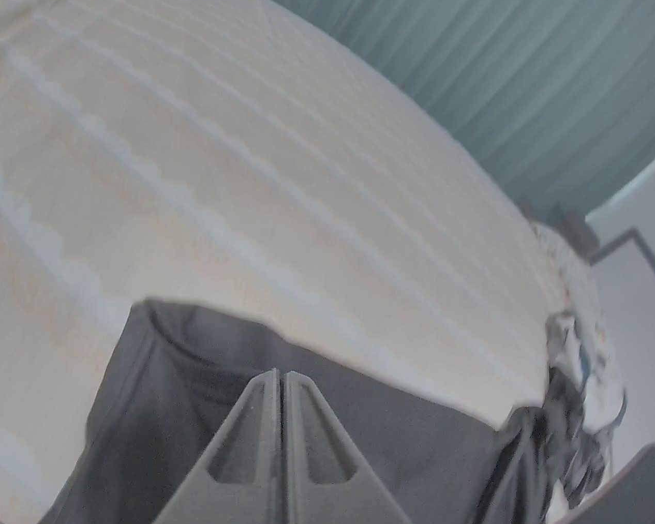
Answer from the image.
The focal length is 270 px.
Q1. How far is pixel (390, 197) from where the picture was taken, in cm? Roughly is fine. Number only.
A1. 31

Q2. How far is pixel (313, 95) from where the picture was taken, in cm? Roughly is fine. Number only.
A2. 35

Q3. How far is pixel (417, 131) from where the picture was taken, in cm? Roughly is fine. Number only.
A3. 62

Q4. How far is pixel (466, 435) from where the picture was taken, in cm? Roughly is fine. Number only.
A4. 19

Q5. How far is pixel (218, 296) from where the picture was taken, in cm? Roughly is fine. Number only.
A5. 13

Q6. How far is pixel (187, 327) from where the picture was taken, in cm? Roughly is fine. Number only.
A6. 11

